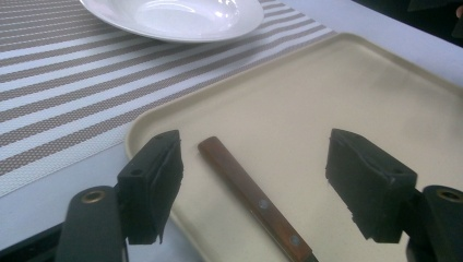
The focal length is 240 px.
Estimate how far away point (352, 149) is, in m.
0.083
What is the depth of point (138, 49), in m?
0.253
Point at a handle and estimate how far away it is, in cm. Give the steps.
Location: (253, 199)
Endpoints: (248, 210), (265, 196)
Apparent size = sqrt((265 - 248)**2 + (210 - 196)**2) = 22 px
Physical size ~ 1.4 cm
Distance = focal length * physical size / apparent size = 240 * 1.4 / 22 = 15.3 cm
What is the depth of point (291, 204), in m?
0.164
